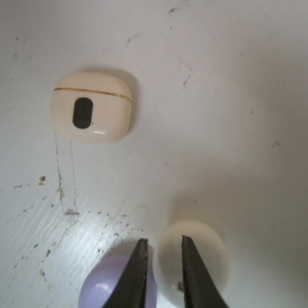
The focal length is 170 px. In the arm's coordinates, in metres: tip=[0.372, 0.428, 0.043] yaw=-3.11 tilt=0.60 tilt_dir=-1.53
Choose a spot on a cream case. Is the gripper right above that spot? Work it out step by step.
Cream case: pixel (91, 107)
Spot straight below the gripper: (163, 232)
Gap right in the image ≈ -0.049 m
Gap up in the image ≈ 0.079 m
Image right, in the arm's axes = (cos(yaw), sin(yaw)) = (cos(-3.11), sin(-3.11)) = (-1.000, -0.032)
Image up, in the arm's axes = (-sin(yaw), cos(yaw)) = (0.032, -1.000)
Move = gap right × image right + gap up × image up = -0.049 × (-1.000, -0.032) + 0.079 × (0.032, -1.000) = (0.052, -0.077) m
Target = tip + move = (0.372, 0.428) + (0.052, -0.077) = (0.424, 0.351) m
Length of the move = √(0.052² + (-0.077)²) = 0.093 m
Lined up (within 0.02 m)? 0.093 ≥ 0.02, so no
